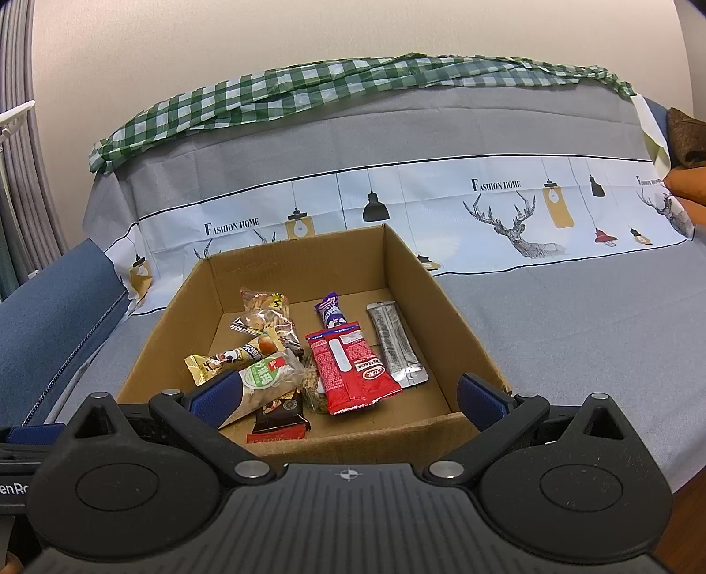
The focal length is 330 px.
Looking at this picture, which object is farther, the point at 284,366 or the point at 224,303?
the point at 224,303

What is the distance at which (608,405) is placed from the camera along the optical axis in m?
0.068

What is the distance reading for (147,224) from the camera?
0.652 m

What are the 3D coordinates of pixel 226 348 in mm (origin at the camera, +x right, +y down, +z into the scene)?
(-169, 71, 421)

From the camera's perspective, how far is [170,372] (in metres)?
0.303

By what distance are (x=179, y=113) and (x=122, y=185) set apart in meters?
0.221

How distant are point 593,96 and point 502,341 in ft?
2.862

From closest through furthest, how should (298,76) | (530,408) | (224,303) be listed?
(530,408)
(224,303)
(298,76)

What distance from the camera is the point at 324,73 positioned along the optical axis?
62.3cm

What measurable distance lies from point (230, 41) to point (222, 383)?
940mm

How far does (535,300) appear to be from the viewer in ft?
1.511

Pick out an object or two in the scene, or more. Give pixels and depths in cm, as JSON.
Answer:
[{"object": "dark chocolate bar", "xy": [279, 419], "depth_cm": 28.7}, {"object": "purple bar", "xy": [331, 311], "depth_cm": 42.5}, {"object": "green checked cloth", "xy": [335, 84], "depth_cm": 62.4}, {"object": "open cardboard box", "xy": [433, 291], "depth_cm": 30.2}, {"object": "red packet", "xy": [353, 366], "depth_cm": 30.5}, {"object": "silver stick", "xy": [394, 345], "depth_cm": 36.5}]

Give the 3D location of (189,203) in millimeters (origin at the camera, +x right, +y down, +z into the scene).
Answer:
(-368, -211, 668)

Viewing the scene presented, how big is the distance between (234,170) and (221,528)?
738 mm

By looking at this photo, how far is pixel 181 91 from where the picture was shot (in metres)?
0.695

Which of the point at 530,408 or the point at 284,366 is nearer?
the point at 530,408

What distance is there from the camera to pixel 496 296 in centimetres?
48.7

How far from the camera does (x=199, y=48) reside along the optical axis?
0.644m
